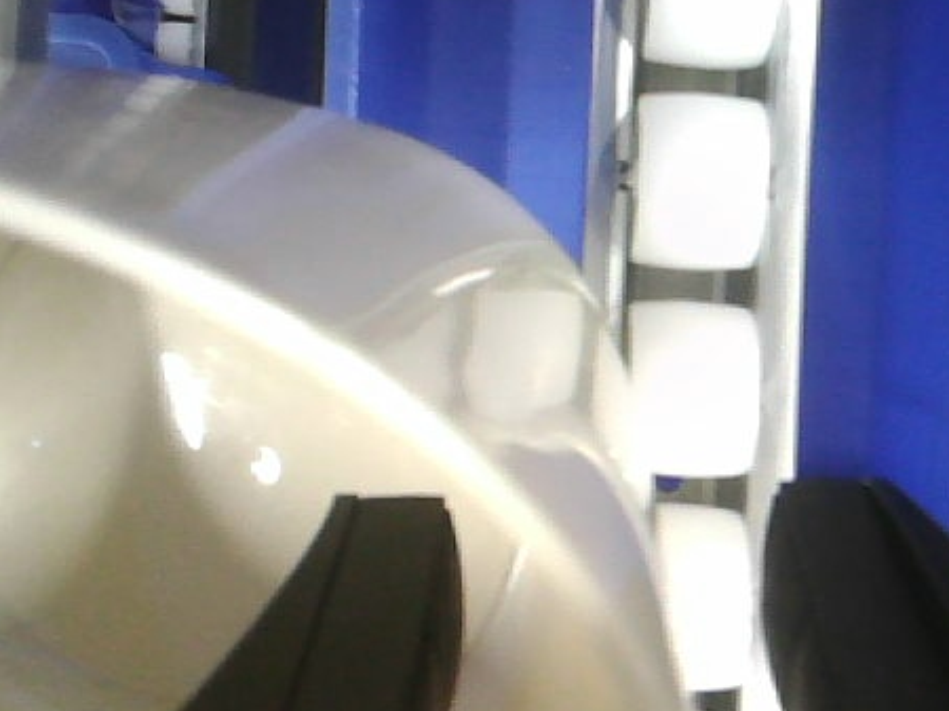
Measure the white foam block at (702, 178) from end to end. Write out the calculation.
Real span ≈ 3.1 cm
Opposite edges: (698, 269), (706, 96)
Span in pixels = √((706 − 698)² + (269 − 96)²) = 173 px
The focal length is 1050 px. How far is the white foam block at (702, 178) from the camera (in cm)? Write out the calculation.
Depth = focal length × real span ÷ span in pixels = 1050 × 3.1 ÷ 173 = 18.8 cm
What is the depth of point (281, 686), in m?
0.081
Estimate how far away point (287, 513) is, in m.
0.183
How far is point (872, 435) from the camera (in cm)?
55.5
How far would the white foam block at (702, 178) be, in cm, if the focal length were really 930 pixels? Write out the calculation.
Depth = focal length × real span ÷ span in pixels = 930 × 3.1 ÷ 173 = 16.7 cm
